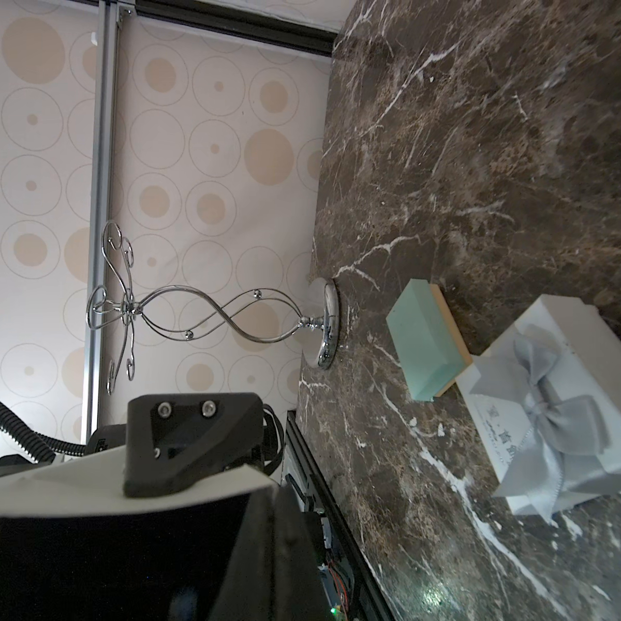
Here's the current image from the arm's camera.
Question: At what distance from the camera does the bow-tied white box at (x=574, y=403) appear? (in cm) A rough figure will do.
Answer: approx. 15 centimeters

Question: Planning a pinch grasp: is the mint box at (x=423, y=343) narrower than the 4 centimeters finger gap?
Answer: no

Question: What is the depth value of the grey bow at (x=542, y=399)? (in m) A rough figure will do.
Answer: approx. 0.16 meters

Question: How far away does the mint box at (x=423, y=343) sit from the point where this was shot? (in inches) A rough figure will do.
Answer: approx. 11 inches

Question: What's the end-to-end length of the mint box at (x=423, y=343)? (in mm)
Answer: approx. 83 millimeters

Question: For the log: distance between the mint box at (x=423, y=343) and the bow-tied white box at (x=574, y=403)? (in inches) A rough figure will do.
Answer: approx. 5 inches

